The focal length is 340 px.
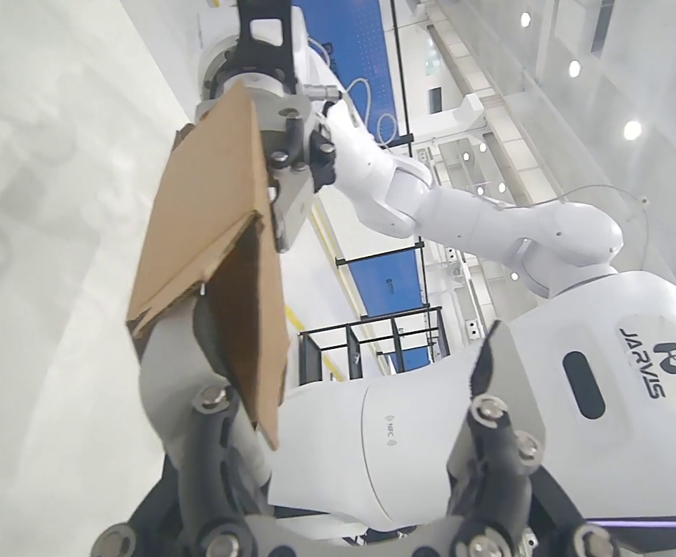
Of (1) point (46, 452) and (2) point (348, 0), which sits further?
(2) point (348, 0)

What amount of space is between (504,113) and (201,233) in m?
6.462

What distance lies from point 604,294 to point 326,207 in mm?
3726

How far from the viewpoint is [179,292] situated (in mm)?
102

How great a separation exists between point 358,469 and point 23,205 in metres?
0.432

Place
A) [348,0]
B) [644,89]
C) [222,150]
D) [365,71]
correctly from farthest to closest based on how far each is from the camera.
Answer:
[644,89]
[365,71]
[348,0]
[222,150]

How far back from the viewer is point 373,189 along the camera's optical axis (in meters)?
0.463

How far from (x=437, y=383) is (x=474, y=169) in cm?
603.9

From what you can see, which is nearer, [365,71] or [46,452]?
[46,452]

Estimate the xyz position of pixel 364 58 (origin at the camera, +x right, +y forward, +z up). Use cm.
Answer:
(19.8, 267.7, 161.3)

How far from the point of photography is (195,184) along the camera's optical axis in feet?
0.475

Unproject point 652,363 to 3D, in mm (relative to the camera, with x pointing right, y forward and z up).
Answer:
(287, 278, -75)

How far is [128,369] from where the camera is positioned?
34.8 cm

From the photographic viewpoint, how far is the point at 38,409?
0.820 ft

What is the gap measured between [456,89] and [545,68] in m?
1.553

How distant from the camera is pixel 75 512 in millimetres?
249

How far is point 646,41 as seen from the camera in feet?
10.716

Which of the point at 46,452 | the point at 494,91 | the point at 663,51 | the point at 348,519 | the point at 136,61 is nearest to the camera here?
the point at 46,452

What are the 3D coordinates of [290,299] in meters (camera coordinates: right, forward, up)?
(-0.360, 2.614, -0.159)

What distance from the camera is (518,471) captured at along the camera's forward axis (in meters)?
0.068

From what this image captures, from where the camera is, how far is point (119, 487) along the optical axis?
0.295 m

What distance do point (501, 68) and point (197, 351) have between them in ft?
22.219

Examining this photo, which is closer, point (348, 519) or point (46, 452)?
point (46, 452)
